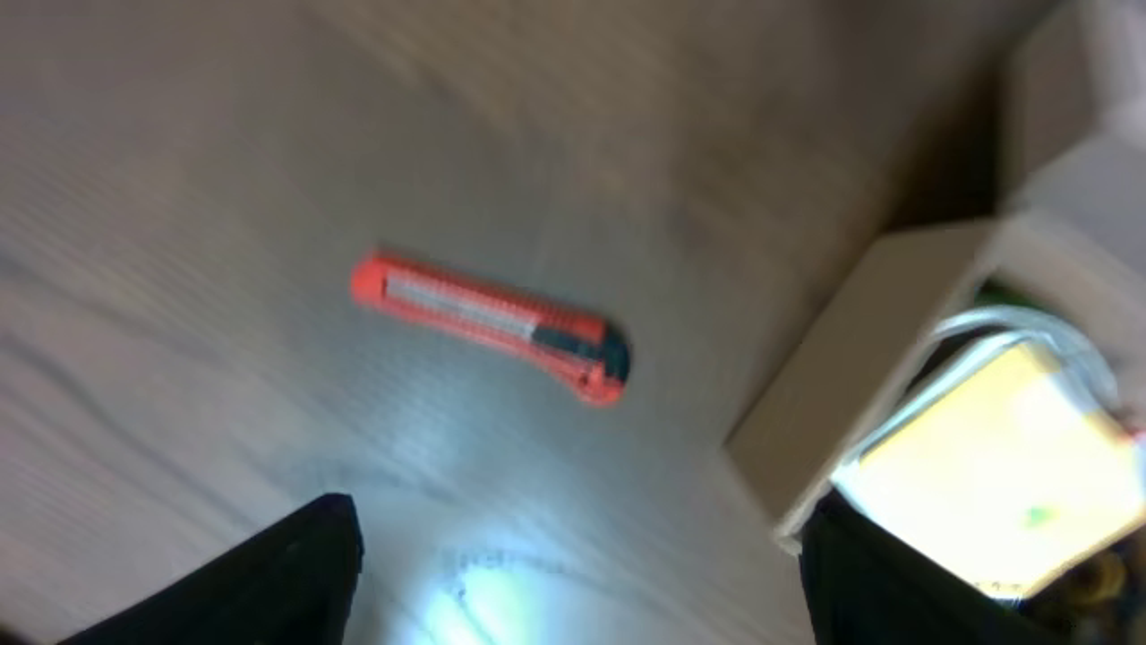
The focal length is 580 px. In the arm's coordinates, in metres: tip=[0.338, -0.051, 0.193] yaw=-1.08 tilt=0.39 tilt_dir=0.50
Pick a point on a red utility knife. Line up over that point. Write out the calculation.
Red utility knife: at (566, 339)
Going straight down, the gripper lands at: (579, 367)
Error right in the picture ≈ -0.006 m
Error up in the picture ≈ 0.014 m
Picture right, in the arm's axes = (cos(yaw), sin(yaw)) = (cos(-1.08), sin(-1.08)) = (0.471, -0.882)
Picture up, in the arm's axes = (-sin(yaw), cos(yaw)) = (0.882, 0.471)
Move = error right * picture right + error up * picture up = -0.006 * (0.471, -0.882) + 0.014 * (0.882, 0.471) = (0.010, 0.012) m
New position = tip + move = (0.338, -0.051) + (0.010, 0.012) = (0.348, -0.039) m
Length of the move = sqrt(0.010^2 + 0.012^2) = 0.016 m
Lined up to begin with (within 0.02 m)? 0.016 < 0.02, so yes
